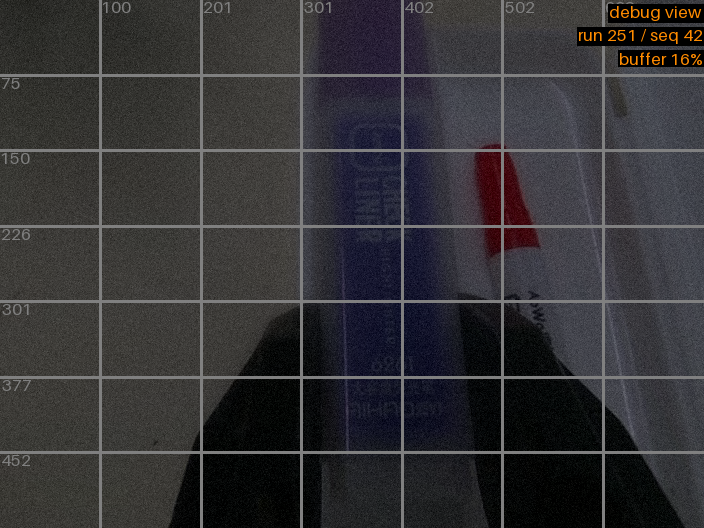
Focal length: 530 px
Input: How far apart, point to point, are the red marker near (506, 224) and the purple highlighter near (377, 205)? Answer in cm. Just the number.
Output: 6.2
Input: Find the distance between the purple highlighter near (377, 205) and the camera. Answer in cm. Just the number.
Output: 10.1
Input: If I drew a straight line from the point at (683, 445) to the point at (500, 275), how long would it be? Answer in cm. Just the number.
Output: 6.2
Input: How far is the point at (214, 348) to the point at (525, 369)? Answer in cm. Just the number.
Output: 9.8
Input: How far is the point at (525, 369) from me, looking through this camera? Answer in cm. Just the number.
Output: 7.1
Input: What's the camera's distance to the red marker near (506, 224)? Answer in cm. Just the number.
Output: 15.0
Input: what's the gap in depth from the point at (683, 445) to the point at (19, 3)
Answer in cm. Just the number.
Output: 4.3
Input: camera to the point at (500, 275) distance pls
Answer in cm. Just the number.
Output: 15.1
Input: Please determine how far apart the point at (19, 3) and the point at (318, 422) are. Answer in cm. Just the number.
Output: 18.7
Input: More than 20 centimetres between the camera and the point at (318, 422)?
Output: no
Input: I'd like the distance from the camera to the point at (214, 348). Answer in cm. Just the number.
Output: 14.7
